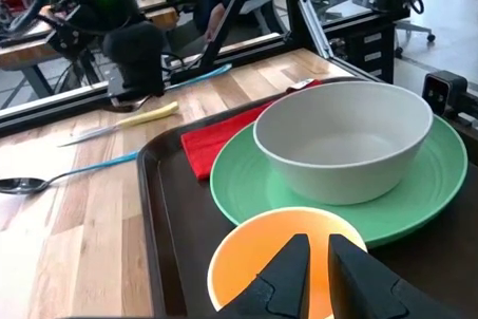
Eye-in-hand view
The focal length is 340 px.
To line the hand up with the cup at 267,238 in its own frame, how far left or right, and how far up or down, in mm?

Left 26 millimetres / down 47 millimetres.

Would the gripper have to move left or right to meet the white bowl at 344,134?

Right.

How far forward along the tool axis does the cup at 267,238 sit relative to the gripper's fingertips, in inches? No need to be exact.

~4 inches.

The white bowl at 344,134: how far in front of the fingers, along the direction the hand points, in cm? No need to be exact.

~32 centimetres.

